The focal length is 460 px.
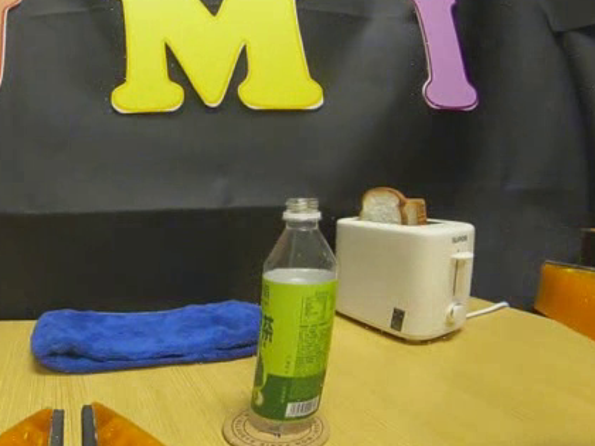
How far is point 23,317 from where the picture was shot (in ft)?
1.829

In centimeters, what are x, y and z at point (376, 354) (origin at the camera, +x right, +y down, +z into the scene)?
(10.6, 16.8, 52.0)

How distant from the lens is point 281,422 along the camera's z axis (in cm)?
32.0

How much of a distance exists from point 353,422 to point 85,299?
435 millimetres

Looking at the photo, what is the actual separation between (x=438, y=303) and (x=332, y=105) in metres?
0.369

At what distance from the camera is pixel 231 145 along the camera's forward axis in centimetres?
65.6

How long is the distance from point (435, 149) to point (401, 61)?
0.562 feet

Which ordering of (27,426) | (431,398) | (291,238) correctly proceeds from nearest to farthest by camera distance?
1. (27,426)
2. (291,238)
3. (431,398)

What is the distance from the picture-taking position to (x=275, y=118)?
67.8 centimetres

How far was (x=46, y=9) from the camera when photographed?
56.6 cm

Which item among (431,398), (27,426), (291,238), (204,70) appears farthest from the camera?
(204,70)

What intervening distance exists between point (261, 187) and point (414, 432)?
0.445 metres

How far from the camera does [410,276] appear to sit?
53.8cm

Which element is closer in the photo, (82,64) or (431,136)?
(82,64)

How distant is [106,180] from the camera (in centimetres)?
59.1

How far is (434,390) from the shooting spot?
1.388ft

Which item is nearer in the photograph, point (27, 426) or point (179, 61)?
point (27, 426)

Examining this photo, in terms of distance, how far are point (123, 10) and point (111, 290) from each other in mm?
496

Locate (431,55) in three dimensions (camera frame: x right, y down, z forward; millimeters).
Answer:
(273, -316, 747)

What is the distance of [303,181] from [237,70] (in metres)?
0.214

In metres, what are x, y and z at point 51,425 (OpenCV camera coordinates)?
(-0.069, 0.074, 0.113)

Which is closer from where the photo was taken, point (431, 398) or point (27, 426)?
point (27, 426)

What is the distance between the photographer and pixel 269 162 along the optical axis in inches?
26.59
